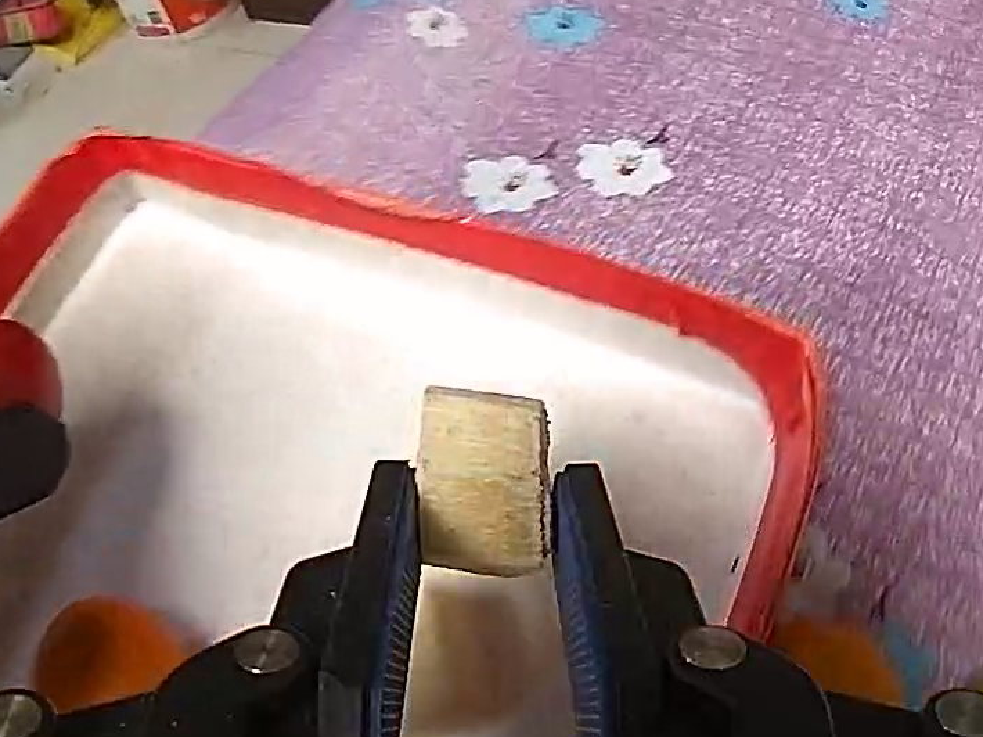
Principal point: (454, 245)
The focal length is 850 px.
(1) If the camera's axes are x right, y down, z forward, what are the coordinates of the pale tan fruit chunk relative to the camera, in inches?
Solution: (0.0, 1.2, 4.5)
